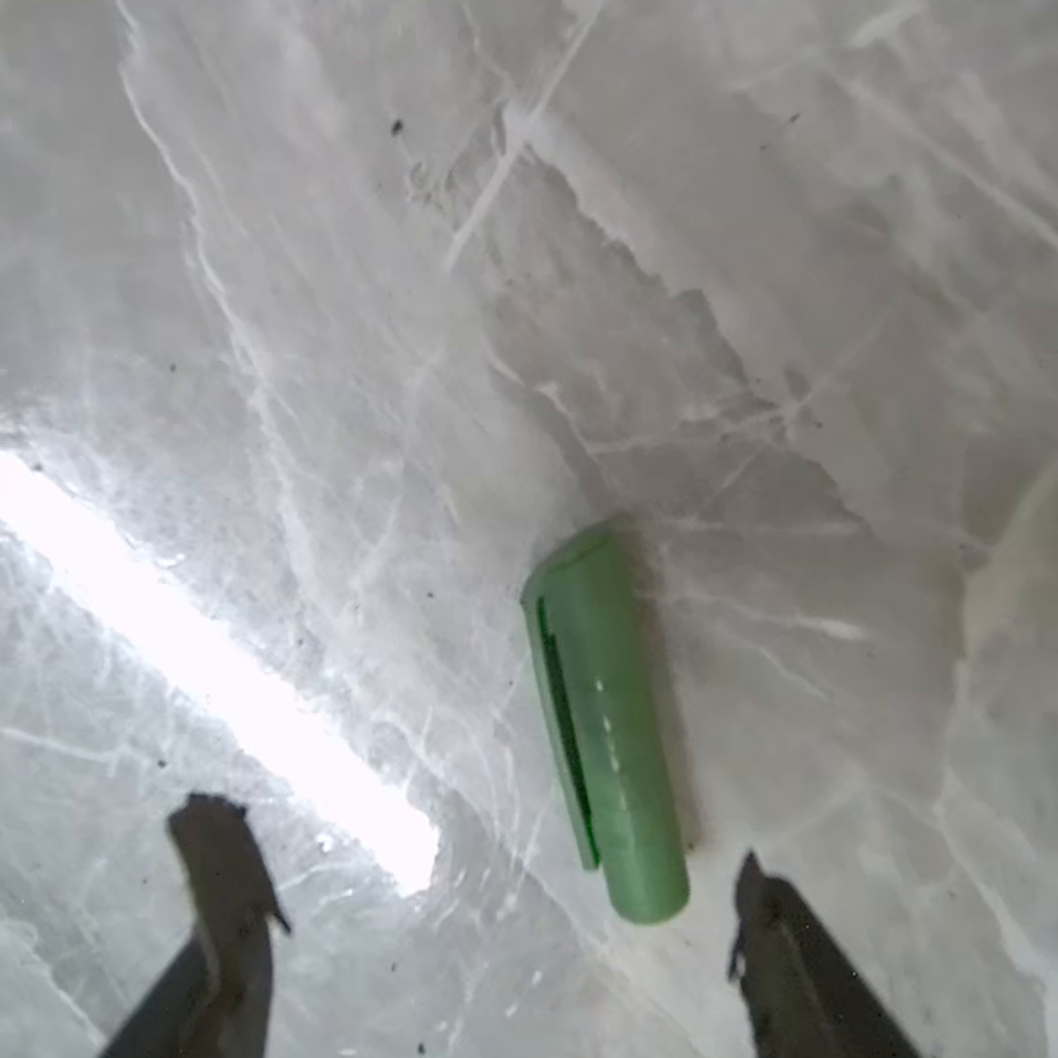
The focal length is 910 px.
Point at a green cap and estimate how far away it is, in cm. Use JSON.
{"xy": [576, 599], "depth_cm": 13.8}
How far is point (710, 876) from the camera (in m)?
0.152
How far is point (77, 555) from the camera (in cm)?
15.0
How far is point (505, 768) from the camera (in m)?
0.151
